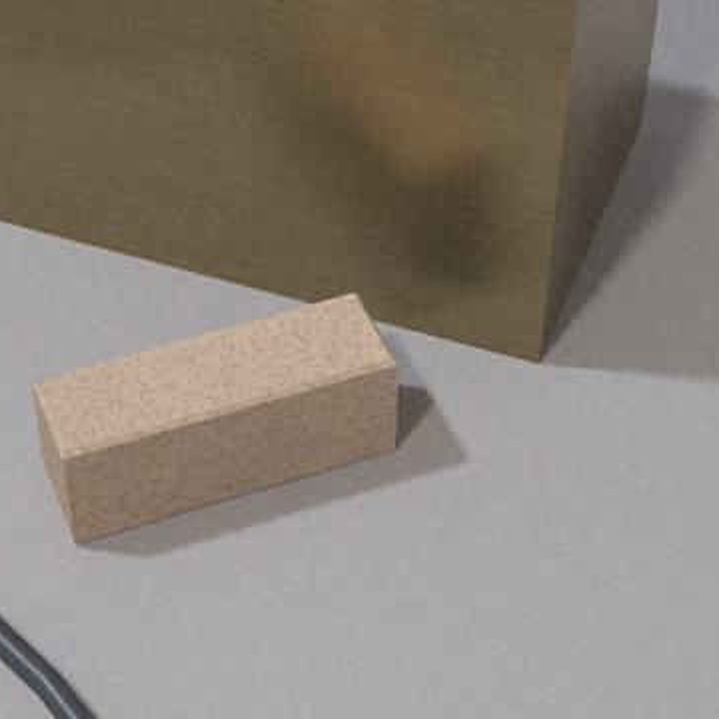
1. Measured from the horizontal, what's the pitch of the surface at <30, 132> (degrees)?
90
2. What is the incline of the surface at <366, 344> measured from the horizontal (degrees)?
0
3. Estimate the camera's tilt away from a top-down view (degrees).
44
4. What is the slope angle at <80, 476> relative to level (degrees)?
90
